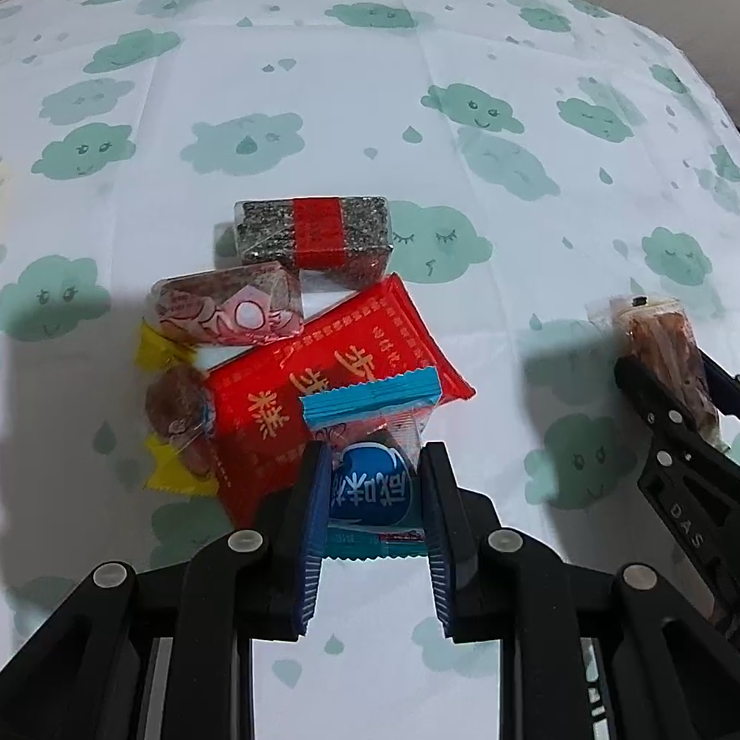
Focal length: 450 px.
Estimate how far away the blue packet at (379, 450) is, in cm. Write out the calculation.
Actual size ≈ 4.8 cm
Edge pixels: (368, 382), (397, 556)
Size in the image = sqrt((397 - 368)^2 + (556 - 382)^2) = 176 px
Distance = focal length * actual size / size in the image = 450 * 4.8 / 176 = 12.3 cm
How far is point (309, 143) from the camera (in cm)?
22.5
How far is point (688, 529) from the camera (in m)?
0.129
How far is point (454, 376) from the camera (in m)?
0.189
